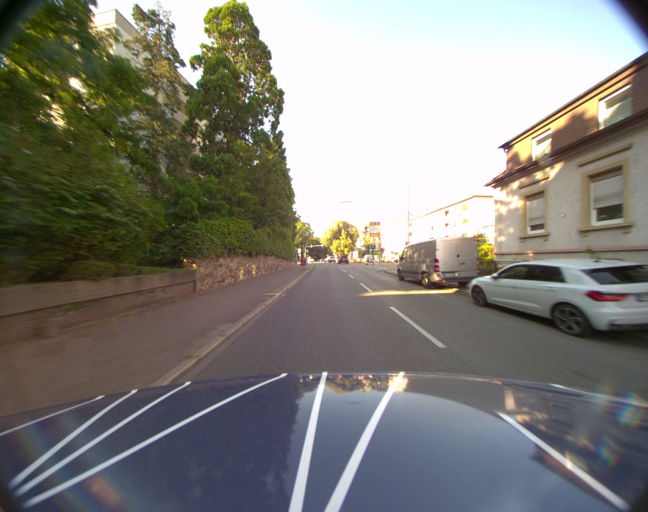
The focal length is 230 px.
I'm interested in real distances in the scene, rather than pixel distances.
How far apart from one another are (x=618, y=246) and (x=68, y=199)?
15.2 meters

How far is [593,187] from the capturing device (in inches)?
346

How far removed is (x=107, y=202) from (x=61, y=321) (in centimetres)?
240

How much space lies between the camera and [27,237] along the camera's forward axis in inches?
146

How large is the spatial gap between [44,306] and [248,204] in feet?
42.9

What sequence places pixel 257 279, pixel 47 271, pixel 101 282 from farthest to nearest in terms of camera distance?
pixel 257 279 > pixel 101 282 > pixel 47 271

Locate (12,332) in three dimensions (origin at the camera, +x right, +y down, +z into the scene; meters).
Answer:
(-4.94, 1.17, 3.59)

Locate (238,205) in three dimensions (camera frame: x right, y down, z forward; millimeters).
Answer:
(-6002, -3667, 15726)

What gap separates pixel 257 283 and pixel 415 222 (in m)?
61.1

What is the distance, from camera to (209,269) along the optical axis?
31.0ft

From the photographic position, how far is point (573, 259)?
9326mm

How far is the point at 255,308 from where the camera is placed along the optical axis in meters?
7.17

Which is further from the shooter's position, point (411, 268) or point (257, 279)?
point (257, 279)

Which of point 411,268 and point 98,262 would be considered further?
point 411,268

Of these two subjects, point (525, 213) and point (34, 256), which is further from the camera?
point (525, 213)

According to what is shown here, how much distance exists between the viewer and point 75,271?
15.0ft

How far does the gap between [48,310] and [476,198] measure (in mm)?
50852

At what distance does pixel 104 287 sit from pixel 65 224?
65.0 inches

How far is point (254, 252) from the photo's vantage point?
1427 cm

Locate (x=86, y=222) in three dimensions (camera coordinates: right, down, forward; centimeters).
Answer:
(-451, -67, 429)

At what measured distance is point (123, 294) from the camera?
548 cm

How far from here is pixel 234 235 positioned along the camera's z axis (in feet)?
38.3

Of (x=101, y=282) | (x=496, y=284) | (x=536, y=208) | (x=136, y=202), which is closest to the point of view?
(x=101, y=282)
